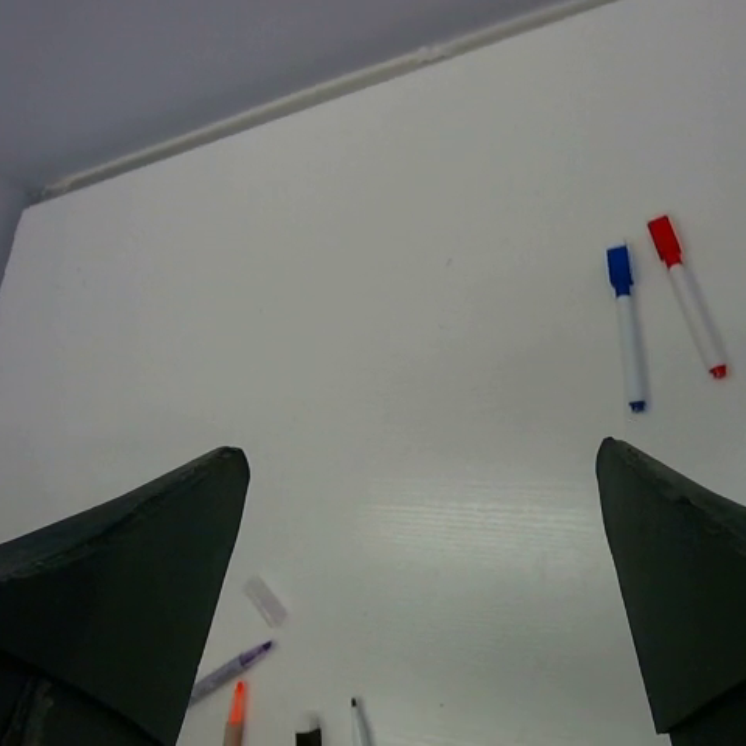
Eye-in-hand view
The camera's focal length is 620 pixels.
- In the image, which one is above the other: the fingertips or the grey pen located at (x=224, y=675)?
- The fingertips.
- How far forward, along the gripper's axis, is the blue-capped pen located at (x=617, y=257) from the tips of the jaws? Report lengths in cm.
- About 22.2 cm.
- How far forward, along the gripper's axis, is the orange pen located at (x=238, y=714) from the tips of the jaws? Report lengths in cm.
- About 1.2 cm.
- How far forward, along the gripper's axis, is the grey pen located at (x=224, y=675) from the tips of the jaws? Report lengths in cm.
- About 3.8 cm.
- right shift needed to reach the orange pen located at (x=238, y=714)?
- No.
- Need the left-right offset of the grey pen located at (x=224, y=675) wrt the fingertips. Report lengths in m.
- 0.153 m left.
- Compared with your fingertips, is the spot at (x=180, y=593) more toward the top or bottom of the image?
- Bottom.
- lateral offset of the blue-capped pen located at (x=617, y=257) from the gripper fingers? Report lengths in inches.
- 4.5 in right.
